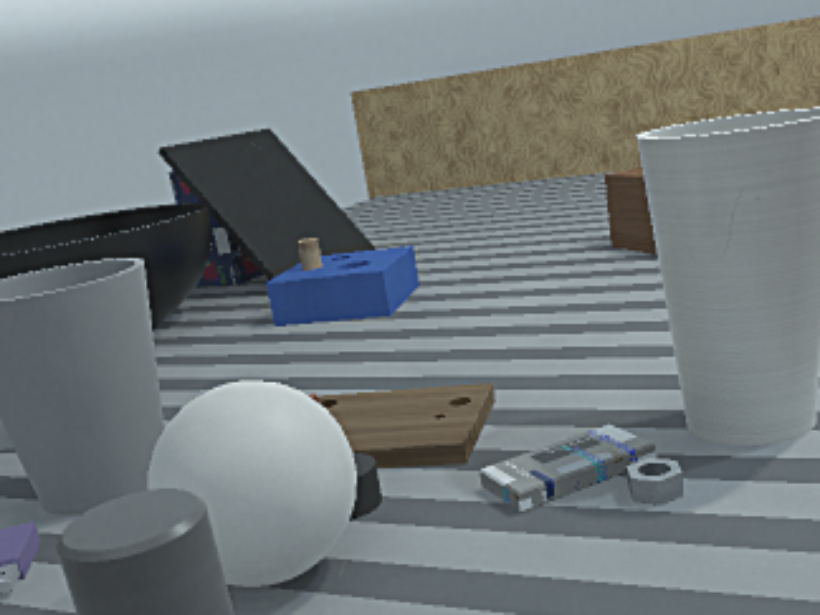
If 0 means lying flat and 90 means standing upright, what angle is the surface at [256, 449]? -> approx. 52 degrees
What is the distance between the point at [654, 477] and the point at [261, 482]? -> approx. 4.8 inches
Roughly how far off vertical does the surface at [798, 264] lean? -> approx. 5 degrees
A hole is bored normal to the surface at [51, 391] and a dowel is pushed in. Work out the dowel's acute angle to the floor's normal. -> approx. 83 degrees
